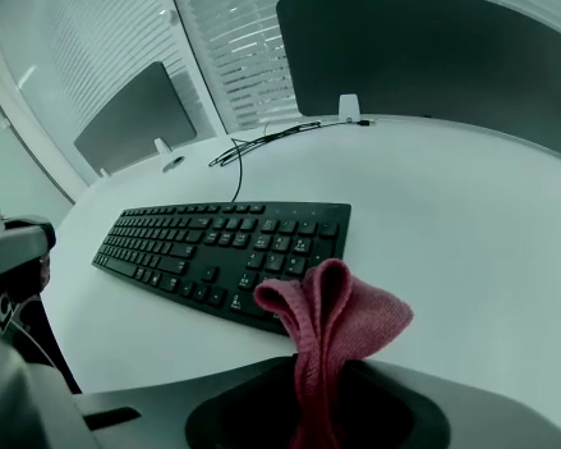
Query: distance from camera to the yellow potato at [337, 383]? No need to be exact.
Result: This image doesn't seem to have a yellow potato in it.
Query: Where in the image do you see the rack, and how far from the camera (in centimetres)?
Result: This image doesn't seem to have a rack in it.
